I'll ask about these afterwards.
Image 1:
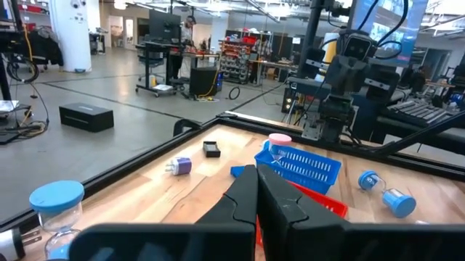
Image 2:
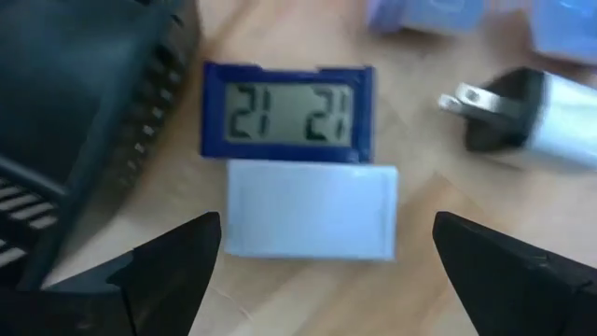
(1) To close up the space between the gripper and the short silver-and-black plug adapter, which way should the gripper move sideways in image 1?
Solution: left
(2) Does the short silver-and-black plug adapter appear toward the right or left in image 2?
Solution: right
